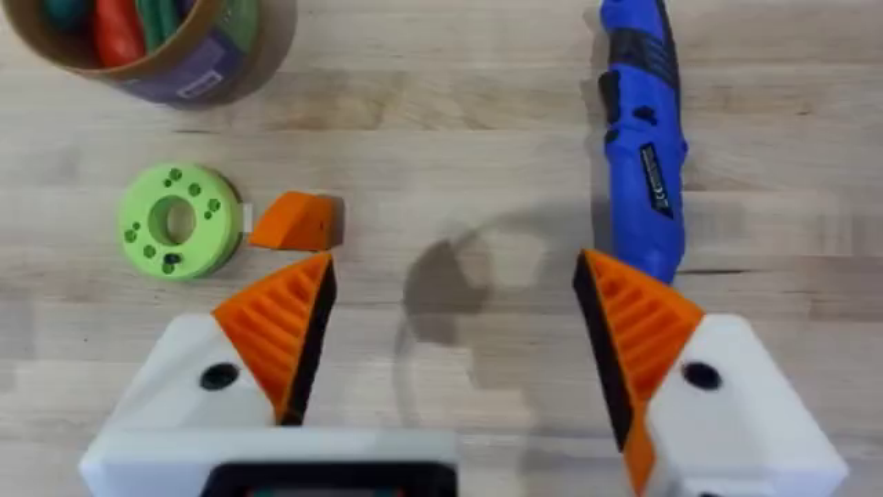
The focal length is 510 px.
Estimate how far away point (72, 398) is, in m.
0.40
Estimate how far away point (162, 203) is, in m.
0.38
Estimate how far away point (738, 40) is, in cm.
37.1
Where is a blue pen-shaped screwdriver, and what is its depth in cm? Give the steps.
Position in the image: (642, 131)
Endpoints: (605, 144), (683, 138)
Size in pixels = √((683 − 605)² + (144 − 138)²) = 78 px
Real size ≈ 5.1 cm
Depth = focal length × real size ÷ size in pixels = 510 × 5.1 ÷ 78 = 33.3 cm
